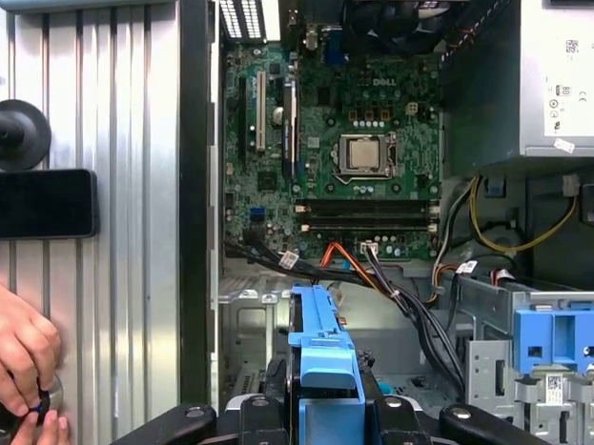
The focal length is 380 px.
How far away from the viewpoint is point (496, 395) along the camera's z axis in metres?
0.286

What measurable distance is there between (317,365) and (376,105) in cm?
36.8

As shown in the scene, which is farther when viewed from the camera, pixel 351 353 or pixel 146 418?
pixel 146 418

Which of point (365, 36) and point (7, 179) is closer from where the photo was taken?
point (365, 36)

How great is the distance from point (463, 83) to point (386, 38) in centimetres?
10.0

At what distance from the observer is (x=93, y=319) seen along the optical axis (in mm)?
443

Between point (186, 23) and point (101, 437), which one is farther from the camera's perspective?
point (101, 437)

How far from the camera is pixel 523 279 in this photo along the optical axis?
1.258 ft

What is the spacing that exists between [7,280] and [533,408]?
1.814ft

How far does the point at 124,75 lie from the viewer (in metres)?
0.444

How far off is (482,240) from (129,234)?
0.398 meters

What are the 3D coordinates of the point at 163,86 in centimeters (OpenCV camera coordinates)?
(-15.7, -16.1, 44.5)

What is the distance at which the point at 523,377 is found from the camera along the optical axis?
286 mm

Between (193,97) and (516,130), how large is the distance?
0.817ft

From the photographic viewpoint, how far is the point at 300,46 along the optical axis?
0.428 metres

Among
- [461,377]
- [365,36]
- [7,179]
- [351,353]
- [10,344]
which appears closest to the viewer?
[351,353]

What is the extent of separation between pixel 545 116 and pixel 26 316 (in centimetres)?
55.0

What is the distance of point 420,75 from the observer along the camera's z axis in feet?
1.419

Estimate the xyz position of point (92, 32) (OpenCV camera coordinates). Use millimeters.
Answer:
(-241, -224, 444)

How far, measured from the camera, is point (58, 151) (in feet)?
1.448

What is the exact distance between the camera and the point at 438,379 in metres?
0.432

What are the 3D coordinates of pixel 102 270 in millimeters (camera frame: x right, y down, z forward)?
(-230, 57, 443)

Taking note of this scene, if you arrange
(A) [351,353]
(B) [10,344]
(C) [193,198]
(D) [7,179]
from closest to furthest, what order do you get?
(A) [351,353]
(C) [193,198]
(B) [10,344]
(D) [7,179]
